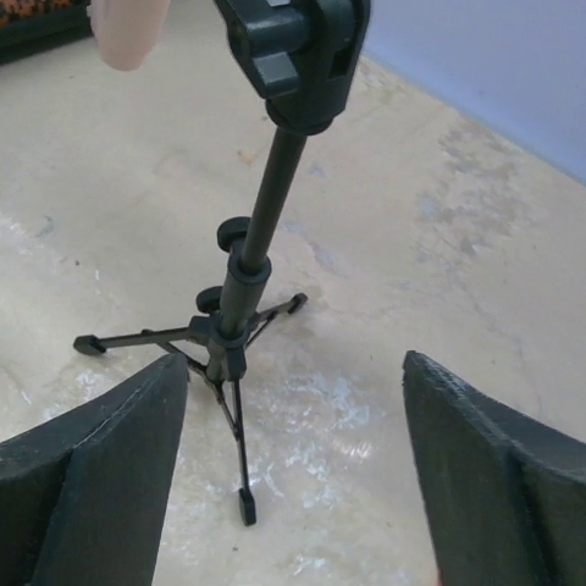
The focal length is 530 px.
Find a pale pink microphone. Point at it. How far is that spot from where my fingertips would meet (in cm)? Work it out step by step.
Where the fingertips would meet: pixel (289, 394), depth ≈ 14.8 cm
Pale pink microphone: pixel (120, 29), depth ≈ 23.8 cm
Ahead = object depth - fingertip depth = 23.8 - 14.8 = 9.0 cm
Right of the fingertips ≈ -7.8 cm
Down from the fingertips ≈ -14.8 cm
Distance = sqrt(ahead^2 + right^2 + down^2) = sqrt(9.0^2 + (-7.8)^2 + (-14.8)^2) = 19.0 cm
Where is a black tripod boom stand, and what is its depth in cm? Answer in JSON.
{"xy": [296, 42], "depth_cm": 12.1}
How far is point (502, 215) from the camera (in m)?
0.515
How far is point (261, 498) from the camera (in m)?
0.347
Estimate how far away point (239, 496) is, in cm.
33.4
